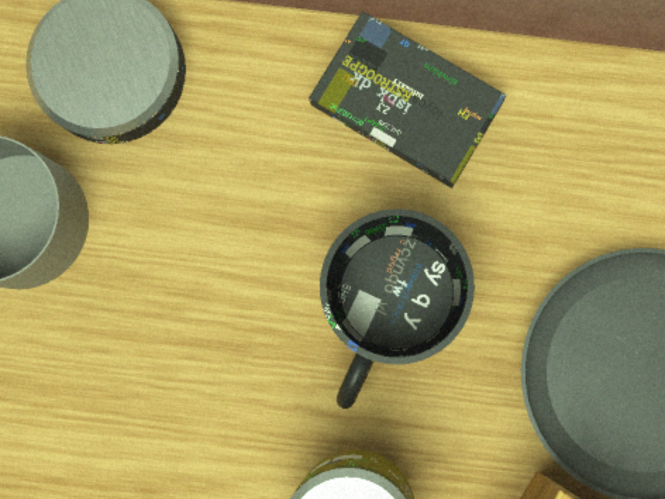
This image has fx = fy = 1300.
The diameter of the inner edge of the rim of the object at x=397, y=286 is 3 inches.
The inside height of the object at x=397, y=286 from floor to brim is 3 inches.
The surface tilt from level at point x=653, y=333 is 0°.
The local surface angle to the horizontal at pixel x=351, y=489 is 0°.
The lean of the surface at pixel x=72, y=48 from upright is 90°.
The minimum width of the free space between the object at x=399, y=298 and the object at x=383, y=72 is 1 inch.
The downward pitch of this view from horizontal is 85°.
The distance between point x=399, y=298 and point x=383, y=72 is 5 inches.
